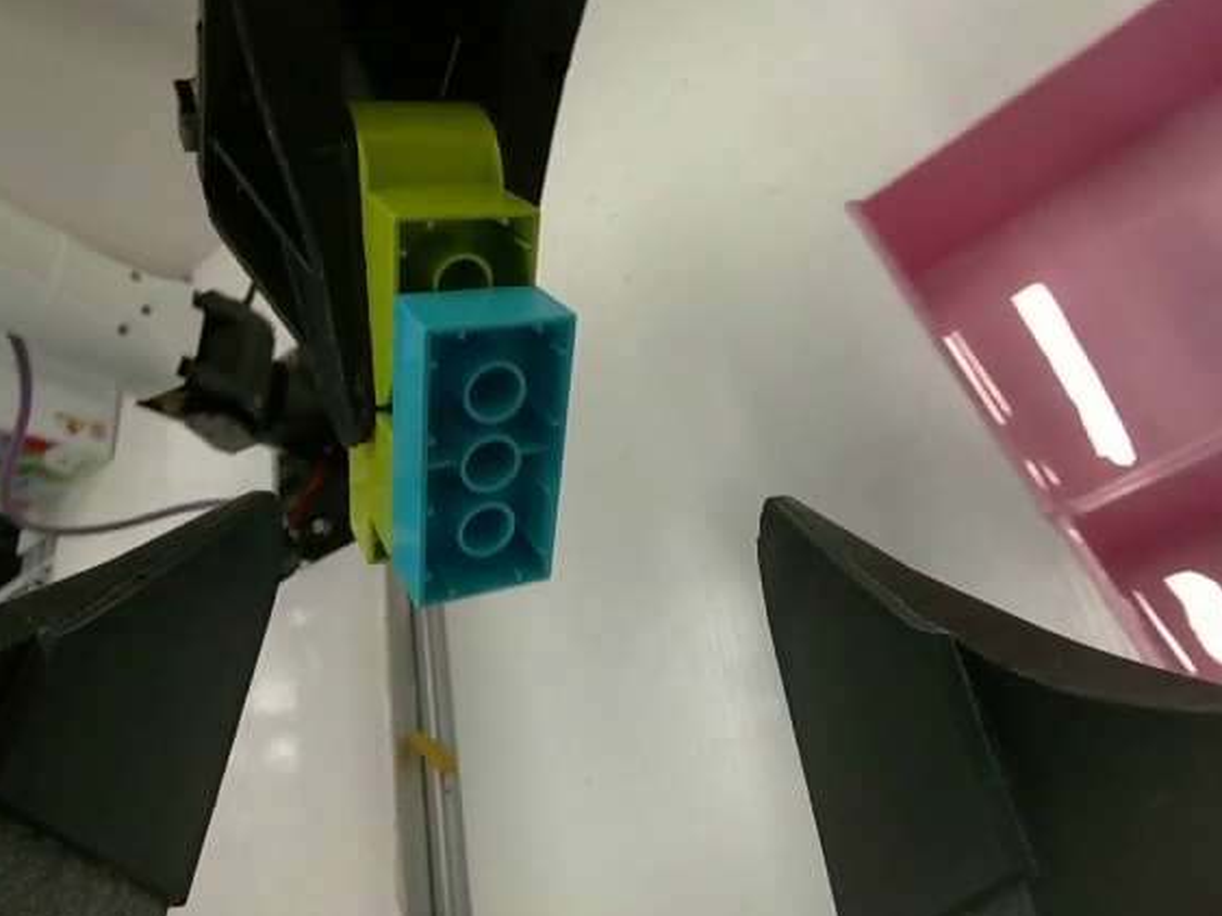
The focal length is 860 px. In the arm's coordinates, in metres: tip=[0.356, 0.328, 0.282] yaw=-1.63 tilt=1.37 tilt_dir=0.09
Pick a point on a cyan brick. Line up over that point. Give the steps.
Cyan brick: at (480, 441)
Spot straight below the gripper: (928, 683)
Error right in the image ~ -0.013 m
Error up in the image ~ 0.018 m
Image right, in the arm's axes = (cos(yaw), sin(yaw)) = (cos(-1.63), sin(-1.63)) = (-0.059, -0.998)
Image up, in the arm's axes = (-sin(yaw), cos(yaw)) = (0.998, -0.059)
Move = error right * image right + error up * image up = -0.013 * (-0.059, -0.998) + 0.018 * (0.998, -0.059) = (0.019, 0.012) m
Target = tip + move = (0.356, 0.328) + (0.019, 0.012) = (0.375, 0.340) m
Length of the move = sqrt(0.019**2 + 0.012**2) = 0.022 m
Lined up already (within 0.02 m)? 0.022 >= 0.02, so no
